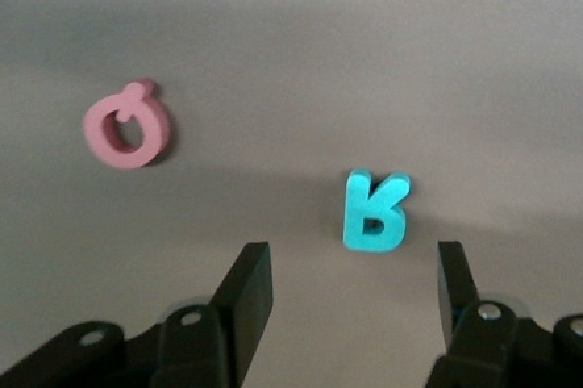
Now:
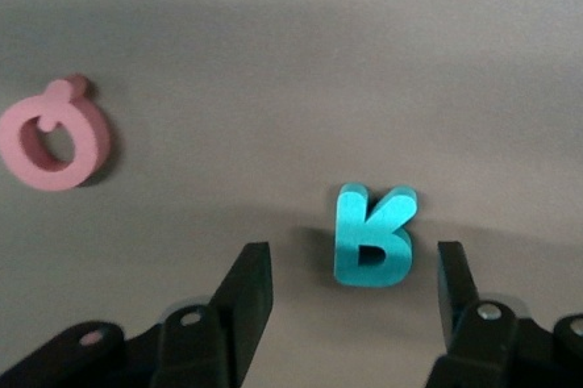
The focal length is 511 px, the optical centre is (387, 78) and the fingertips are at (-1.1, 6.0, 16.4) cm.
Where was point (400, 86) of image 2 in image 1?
[399, 92]
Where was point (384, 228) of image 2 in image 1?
[383, 205]
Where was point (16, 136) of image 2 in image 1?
[99, 125]
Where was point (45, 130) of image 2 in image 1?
[121, 121]
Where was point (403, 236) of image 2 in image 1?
[398, 210]
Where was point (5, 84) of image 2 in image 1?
[91, 84]
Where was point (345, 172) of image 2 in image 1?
[354, 159]
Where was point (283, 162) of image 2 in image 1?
[305, 150]
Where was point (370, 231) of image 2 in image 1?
[372, 207]
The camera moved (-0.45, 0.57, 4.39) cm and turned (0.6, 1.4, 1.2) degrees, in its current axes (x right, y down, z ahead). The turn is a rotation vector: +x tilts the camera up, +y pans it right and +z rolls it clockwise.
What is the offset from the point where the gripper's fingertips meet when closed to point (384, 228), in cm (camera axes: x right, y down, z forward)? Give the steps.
Same point in image 1: (383, 205)
Lens distortion: small
Without the rotation = (383, 205) rotated by (-0.6, -1.4, -1.2) degrees = (373, 211)
Parallax in y = 211 - 228 = -17 px
Pixels from centre = 211 - 78 = 133 px
Depth = (focal length * move down - pixels from centre * move ahead) / parallax = (511 * 0.57 - 133 * 4.39) / (-17) = (291.27 - 583.87) / (-17) = -292.6 / (-17) = 17.2 cm
Right of the camera = (x - centre x) * depth / focal length = (384 - 387) * 17.2 / 511 = -0.1 cm
Down from the camera = (y - centre y) * depth / focal length = (228 - 78) * 17.2 / 511 = 5.0 cm
Offset = (right, down, depth) - fingertips = (-0.1, 5.0, 17.2) - (-1.1, 6.0, 16.4) = (1.0, -1.0, 0.8) cm
Between the fingers? maybe
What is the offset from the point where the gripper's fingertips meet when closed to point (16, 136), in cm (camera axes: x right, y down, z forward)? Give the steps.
Same point in image 1: (99, 125)
Lens distortion: small
Without the rotation = (99, 125) rotated by (-0.6, -1.4, -1.2) degrees = (83, 137)
Parallax in x = 83 - 16 = 67 px
Pixels from centre = 83 - 387 = -304 px
Depth = (focal length * move right - pixels from centre * move ahead) / parallax = (511 * (-0.45) - (-304) * 4.39) / 67 = (-229.95 - (-1334.56)) / 67 = 1104.61 / 67 = 16.5 cm
Right of the camera: about -12.2 cm
Down from the camera: about 1.9 cm
Offset = (right, down, depth) - fingertips = (-12.2, 1.9, 16.5) - (-1.1, 6.0, 16.4) = (-11.1, -4.1, 0.1) cm
Between the fingers? no
